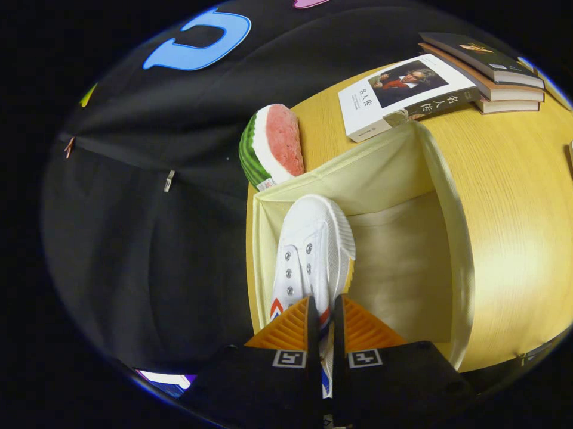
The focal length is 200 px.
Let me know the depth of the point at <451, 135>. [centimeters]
approximately 21.2 cm
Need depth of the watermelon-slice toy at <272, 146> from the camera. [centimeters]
approximately 37.7 cm
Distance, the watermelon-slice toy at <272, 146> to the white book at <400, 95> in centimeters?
approximately 27.0 cm
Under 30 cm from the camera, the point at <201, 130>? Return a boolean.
false
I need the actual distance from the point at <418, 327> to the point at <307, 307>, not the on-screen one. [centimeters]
approximately 23.4 cm
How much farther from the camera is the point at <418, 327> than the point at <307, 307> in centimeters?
approximately 8.2 cm
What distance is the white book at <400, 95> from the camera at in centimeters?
approximately 23.8 cm
